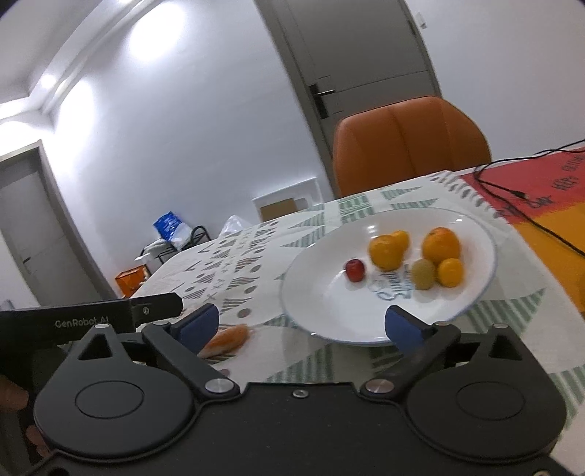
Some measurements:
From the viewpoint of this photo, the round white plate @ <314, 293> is twenty-seven centimetres away.
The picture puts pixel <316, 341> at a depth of twenty-three centimetres.
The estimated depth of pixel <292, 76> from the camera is one hundred forty-five centimetres.
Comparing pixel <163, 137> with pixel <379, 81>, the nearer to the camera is pixel <379, 81>.
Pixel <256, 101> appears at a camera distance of one hundred fifty-five centimetres.
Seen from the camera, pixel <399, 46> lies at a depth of one hundred twenty-six centimetres.
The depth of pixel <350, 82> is one hundred forty-three centimetres.
